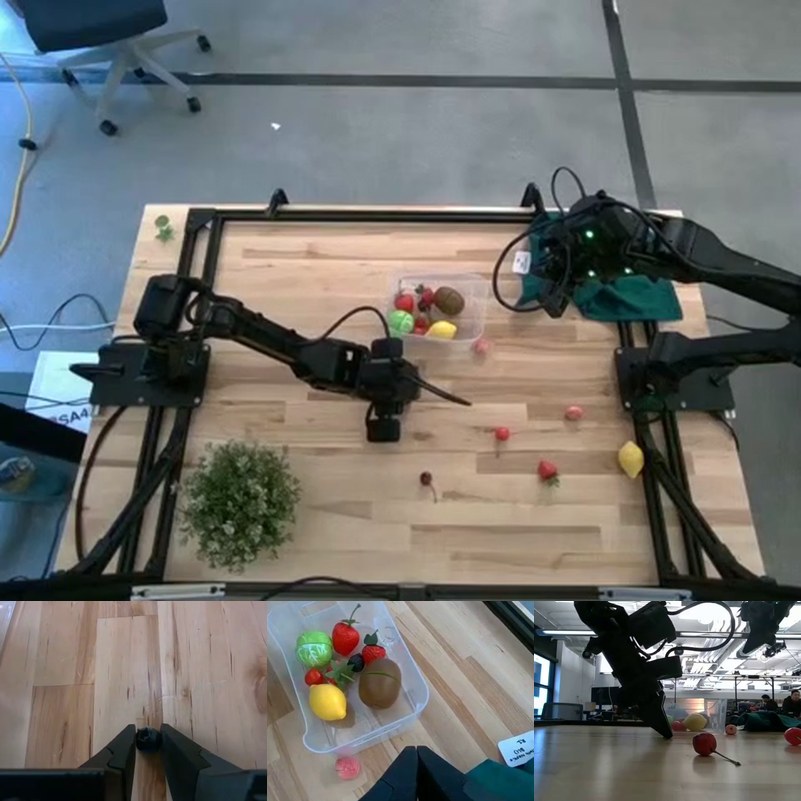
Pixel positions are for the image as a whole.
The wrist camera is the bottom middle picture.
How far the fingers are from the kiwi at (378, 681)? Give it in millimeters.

Something like 215mm.

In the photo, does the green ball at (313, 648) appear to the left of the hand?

Yes.

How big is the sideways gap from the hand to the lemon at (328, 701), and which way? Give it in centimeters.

About 8.7cm to the left, I think.

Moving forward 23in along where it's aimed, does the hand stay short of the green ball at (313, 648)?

No.

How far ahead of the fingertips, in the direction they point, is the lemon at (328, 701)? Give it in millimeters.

About 212mm, forward only.

